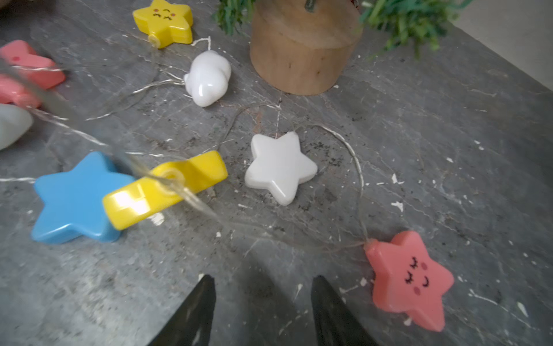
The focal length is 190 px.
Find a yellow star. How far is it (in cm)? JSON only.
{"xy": [164, 20], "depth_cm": 19.4}
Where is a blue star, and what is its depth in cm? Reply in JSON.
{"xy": [72, 192], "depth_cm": 12.0}
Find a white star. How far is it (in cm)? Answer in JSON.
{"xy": [281, 167], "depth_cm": 15.0}
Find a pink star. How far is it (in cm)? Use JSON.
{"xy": [413, 281], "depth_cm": 12.7}
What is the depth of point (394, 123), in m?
0.21
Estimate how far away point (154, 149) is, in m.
0.16
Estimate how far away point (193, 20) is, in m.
0.22
